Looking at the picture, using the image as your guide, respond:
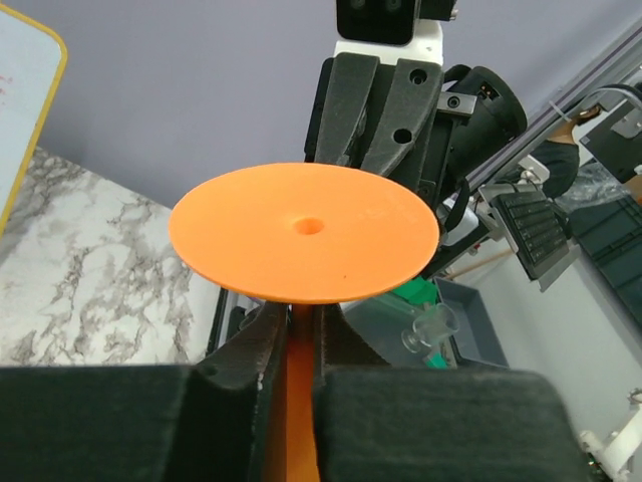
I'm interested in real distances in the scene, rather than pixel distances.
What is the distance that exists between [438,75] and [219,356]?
6.02 inches

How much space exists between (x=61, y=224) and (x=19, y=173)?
0.139m

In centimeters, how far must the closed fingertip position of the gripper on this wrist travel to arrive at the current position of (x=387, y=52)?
12.8

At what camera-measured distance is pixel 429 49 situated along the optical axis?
19.3cm

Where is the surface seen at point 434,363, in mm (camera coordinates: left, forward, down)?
(-246, 873, 260)

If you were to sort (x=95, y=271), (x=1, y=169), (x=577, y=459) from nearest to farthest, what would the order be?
(x=577, y=459) < (x=1, y=169) < (x=95, y=271)

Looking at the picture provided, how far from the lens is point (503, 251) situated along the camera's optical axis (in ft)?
8.701

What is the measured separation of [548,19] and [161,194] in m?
0.692

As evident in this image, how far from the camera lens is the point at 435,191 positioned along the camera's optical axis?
199 mm

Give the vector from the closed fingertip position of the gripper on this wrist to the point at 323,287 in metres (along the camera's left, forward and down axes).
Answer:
(-0.007, -0.054, -0.009)

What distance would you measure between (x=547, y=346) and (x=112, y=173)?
94.51 inches

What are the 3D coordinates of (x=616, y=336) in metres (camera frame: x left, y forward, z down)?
(-1.514, 2.015, 0.471)

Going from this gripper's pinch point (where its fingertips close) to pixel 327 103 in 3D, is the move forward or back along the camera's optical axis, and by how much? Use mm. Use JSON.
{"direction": "forward", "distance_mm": 30}

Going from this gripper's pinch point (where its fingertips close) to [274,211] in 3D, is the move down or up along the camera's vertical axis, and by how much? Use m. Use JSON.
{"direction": "up", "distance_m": 0.029}

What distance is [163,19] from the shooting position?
54.0 cm

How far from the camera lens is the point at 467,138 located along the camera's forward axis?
0.253 m

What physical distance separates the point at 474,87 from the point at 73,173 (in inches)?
24.66

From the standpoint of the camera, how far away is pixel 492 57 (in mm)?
579

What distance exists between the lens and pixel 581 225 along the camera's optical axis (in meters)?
2.267

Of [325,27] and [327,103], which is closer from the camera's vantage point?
[327,103]

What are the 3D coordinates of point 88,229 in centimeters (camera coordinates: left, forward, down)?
(35.3, 58.4, -2.5)

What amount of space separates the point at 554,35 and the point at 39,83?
67.1 centimetres

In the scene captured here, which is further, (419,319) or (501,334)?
(501,334)

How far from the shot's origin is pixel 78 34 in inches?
21.66

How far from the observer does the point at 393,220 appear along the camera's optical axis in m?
0.116

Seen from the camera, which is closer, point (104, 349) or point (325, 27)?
point (104, 349)

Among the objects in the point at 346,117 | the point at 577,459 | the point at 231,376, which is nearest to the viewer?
the point at 577,459
